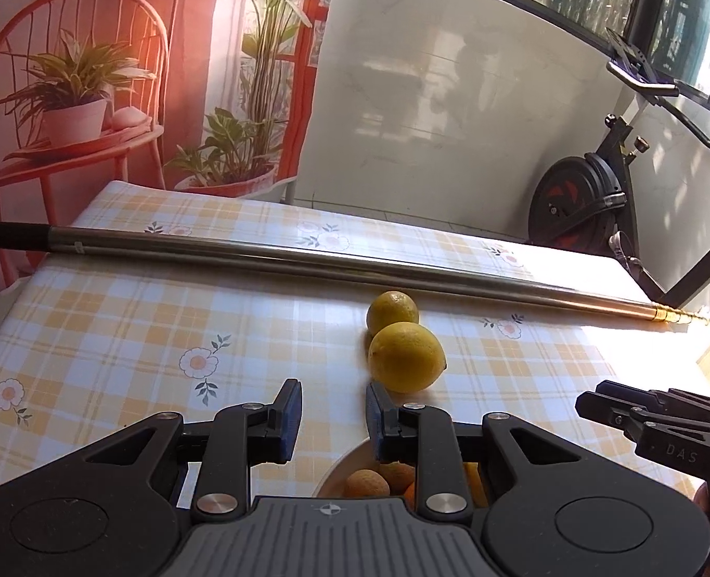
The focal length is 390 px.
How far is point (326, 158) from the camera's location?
141.5cm

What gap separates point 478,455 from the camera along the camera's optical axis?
0.301 feet

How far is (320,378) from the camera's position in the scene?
30.7cm

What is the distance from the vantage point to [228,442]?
8.0 cm

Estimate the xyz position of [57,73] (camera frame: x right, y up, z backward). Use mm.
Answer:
(-546, 411, -481)

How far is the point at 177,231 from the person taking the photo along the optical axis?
0.41 m

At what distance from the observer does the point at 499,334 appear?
40.0 cm

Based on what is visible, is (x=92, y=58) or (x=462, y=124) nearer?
(x=92, y=58)

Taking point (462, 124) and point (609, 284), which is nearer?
point (609, 284)

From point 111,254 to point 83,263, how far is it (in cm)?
3.4

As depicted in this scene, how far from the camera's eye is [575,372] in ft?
1.25

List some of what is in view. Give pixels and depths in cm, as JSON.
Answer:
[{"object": "long metal pole", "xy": [286, 256], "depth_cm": 38.0}, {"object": "exercise bike", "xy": [598, 194], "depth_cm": 111.6}]

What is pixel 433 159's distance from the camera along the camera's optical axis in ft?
4.83

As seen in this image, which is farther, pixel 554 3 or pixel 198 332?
pixel 554 3

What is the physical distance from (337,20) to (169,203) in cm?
102.7

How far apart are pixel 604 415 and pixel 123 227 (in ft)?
1.64

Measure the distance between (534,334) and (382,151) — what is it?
3.824 ft

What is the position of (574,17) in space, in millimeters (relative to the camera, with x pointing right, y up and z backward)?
(990, 1194, -1197)
